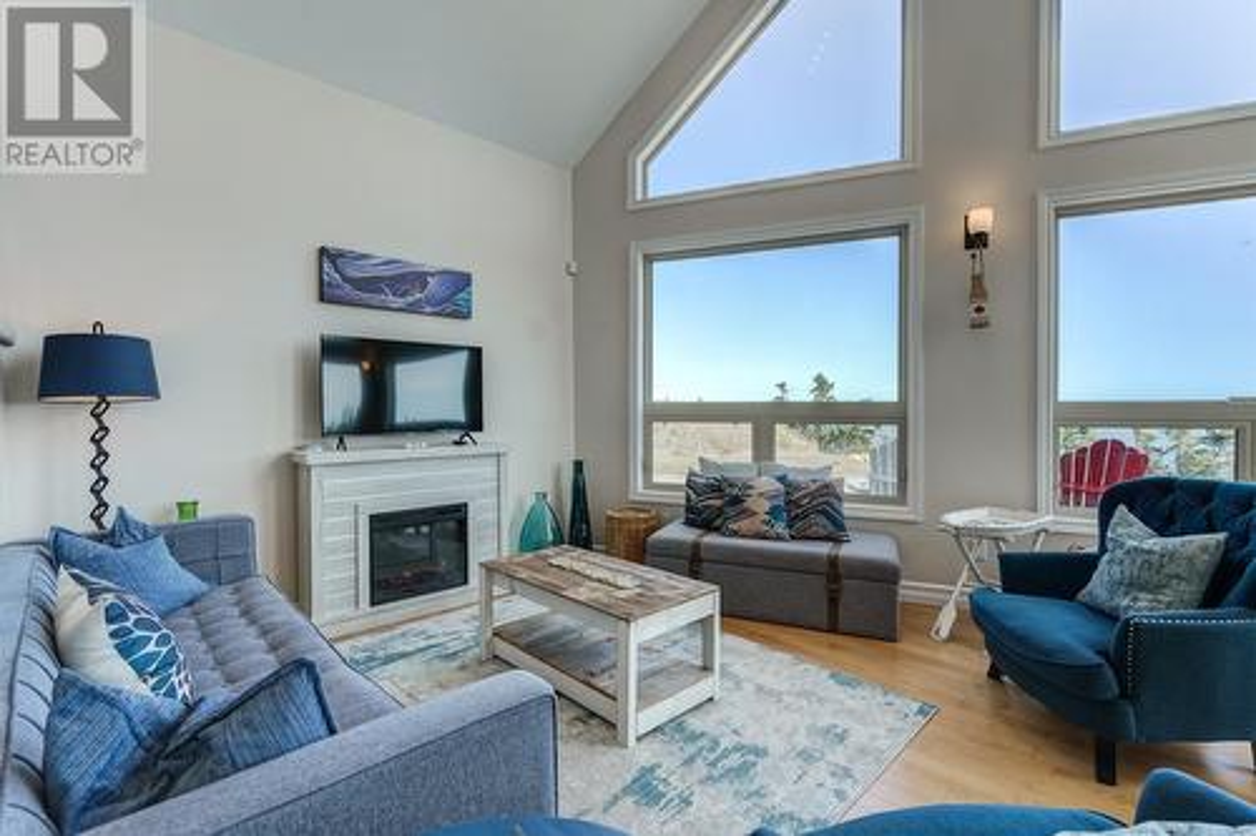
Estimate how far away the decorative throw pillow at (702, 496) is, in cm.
391.4
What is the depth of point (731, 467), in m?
4.086
